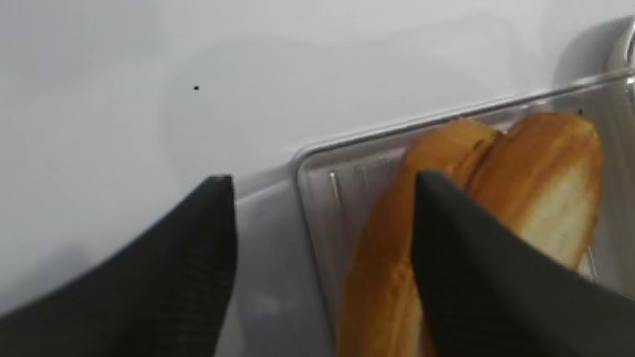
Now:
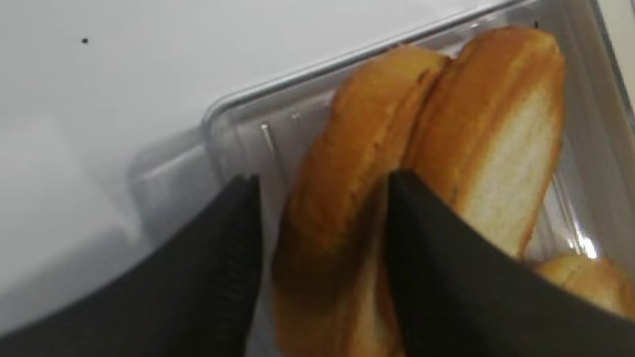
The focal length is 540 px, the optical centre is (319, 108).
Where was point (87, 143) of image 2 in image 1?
[191, 170]
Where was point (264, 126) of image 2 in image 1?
[337, 174]
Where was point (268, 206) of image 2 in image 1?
[332, 243]
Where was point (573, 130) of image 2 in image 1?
[609, 210]
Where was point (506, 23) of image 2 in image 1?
[552, 109]
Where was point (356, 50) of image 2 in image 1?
[421, 118]
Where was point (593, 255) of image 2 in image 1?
hidden
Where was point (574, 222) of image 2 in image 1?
hidden
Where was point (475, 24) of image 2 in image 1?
[526, 107]
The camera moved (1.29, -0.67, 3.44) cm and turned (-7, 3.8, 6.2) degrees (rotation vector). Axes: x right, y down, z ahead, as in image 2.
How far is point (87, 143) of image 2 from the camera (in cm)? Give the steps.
Match in image 1: (191, 170)
Lens distortion: small
Without the rotation = (191, 170) rotated by (7, -3.8, -6.2) degrees = (158, 120)
Shift in x = 158 − 87 = 71 px
Pixels from centre = 158 − 319 = -161 px
Depth = (focal length × move right − pixels from centre × move ahead) ÷ shift = (540 × 1.29 − (-161) × 3.44) ÷ 71 = (696.6 − (-553.84)) ÷ 71 = 1250.44 ÷ 71 = 17.6 cm
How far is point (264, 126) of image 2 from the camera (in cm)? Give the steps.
Match in image 1: (337, 174)
Lens distortion: small
Without the rotation = (337, 174) rotated by (7, -3.8, -6.2) degrees = (305, 107)
Shift in x = 305 − 264 = 41 px
Pixels from centre = 305 − 319 = -14 px
Depth = (focal length × move right − pixels from centre × move ahead) ÷ shift = (540 × 1.29 − (-14) × 3.44) ÷ 41 = (696.6 − (-48.16)) ÷ 41 = 744.76 ÷ 41 = 18.2 cm
